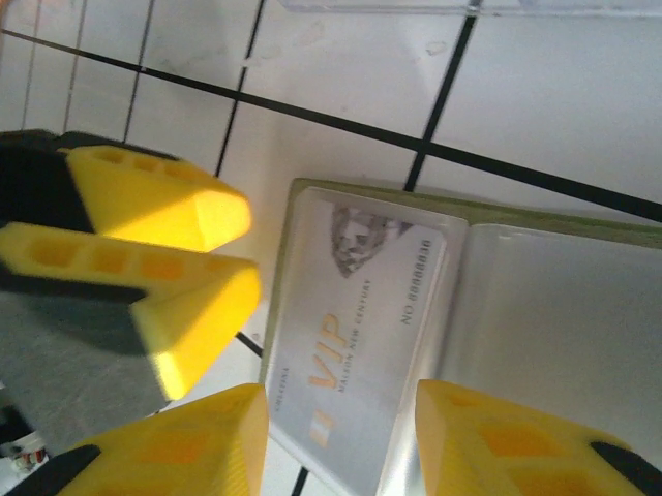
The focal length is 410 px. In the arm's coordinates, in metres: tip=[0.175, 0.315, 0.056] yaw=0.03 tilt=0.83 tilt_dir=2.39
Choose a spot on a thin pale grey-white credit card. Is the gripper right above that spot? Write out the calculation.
Thin pale grey-white credit card: at (359, 278)
Where the gripper would land: (414, 374)
Offset right in the image ≈ -0.017 m
Offset up in the image ≈ 0.029 m
Image right, in the arm's axes = (cos(yaw), sin(yaw)) = (cos(0.03), sin(0.03)) = (1.000, 0.030)
Image up, in the arm's axes = (-sin(yaw), cos(yaw)) = (-0.030, 1.000)
Move = offset right × image right + offset up × image up = -0.017 × (1.000, 0.030) + 0.029 × (-0.030, 1.000) = (-0.018, 0.028) m
Goal = tip + move = (0.175, 0.315) + (-0.018, 0.028) = (0.157, 0.343) m
Distance to move = √((-0.018)² + 0.028²) = 0.033 m
Lined up (within 0.02 m)? 0.033 ≥ 0.02, so no
